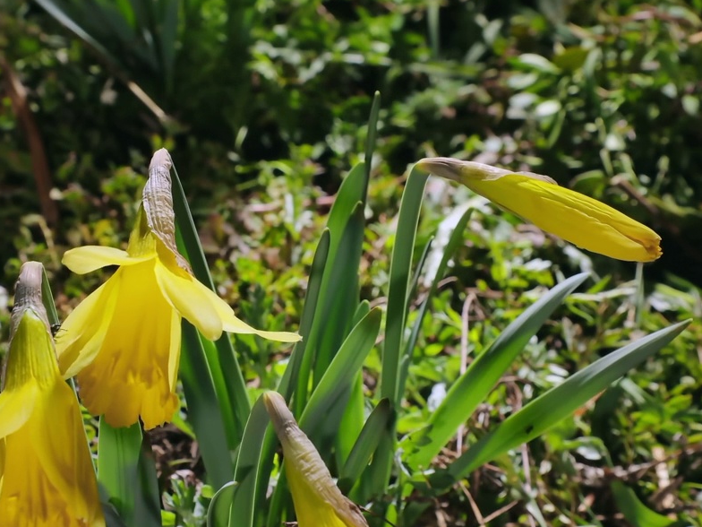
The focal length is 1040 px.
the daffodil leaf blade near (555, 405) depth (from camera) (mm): 243
